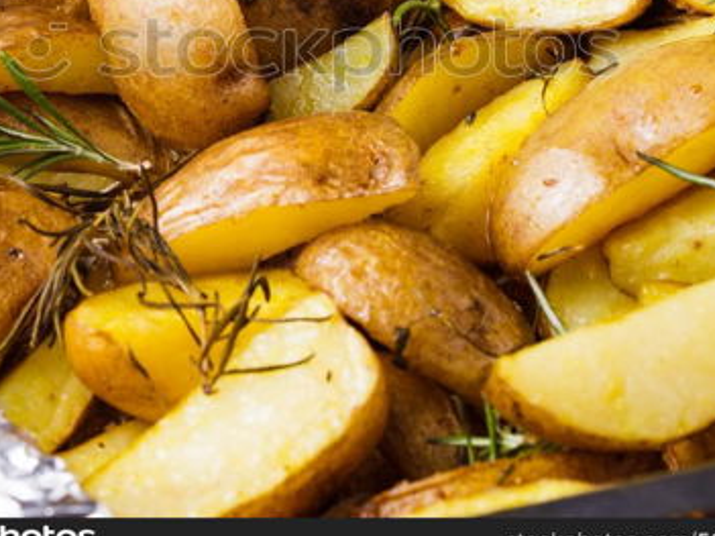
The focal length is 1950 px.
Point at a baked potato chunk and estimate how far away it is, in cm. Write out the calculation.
Position in the image: (249, 451)
Opposite edges: (115, 514), (377, 357)
Apparent size = √((377 - 115)² + (514 - 357)²) = 305 px
Real size ≈ 6.2 cm
Distance = focal length × real size / apparent size = 1950 × 6.2 / 305 = 39.6 cm
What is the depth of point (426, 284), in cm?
41.7
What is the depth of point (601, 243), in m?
0.437
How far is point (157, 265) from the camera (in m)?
0.414
